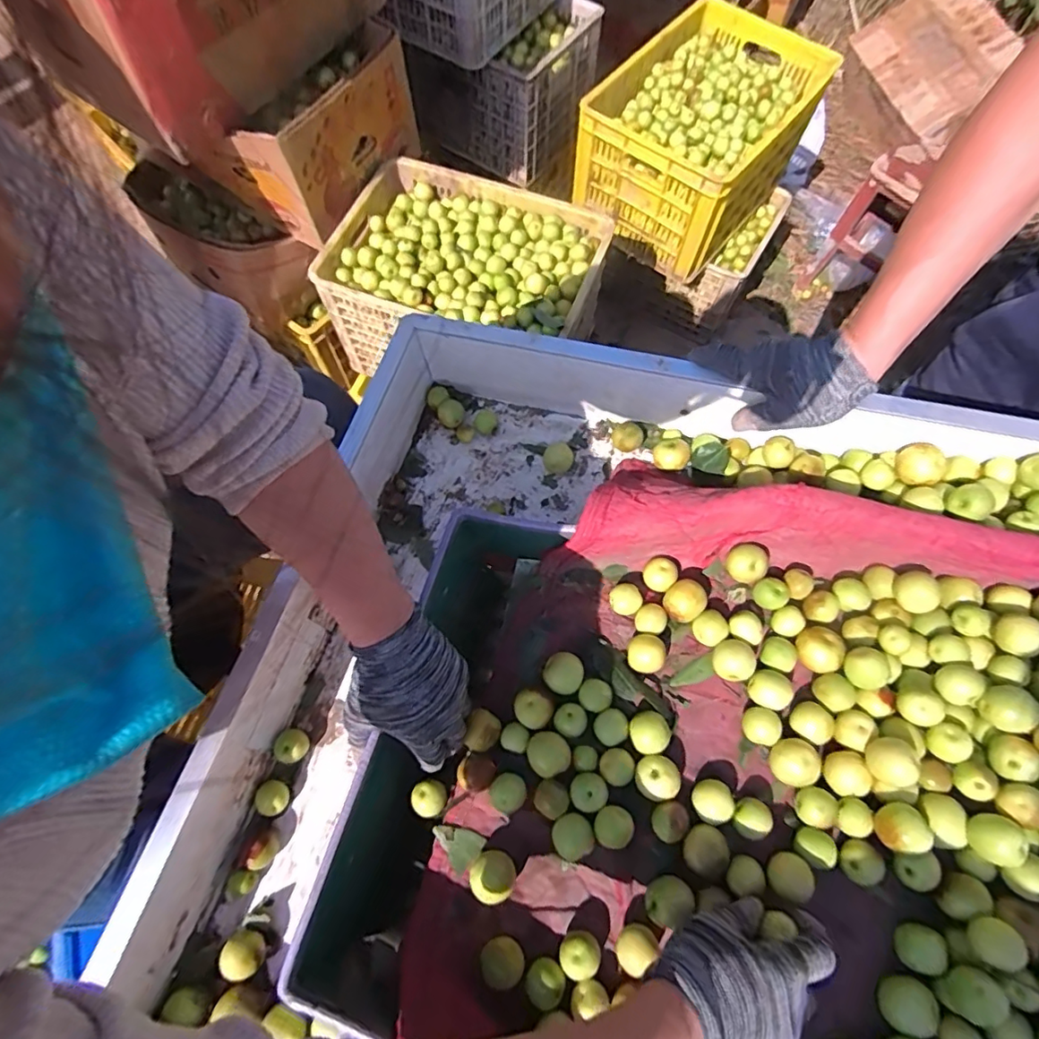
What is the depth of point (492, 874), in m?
0.436
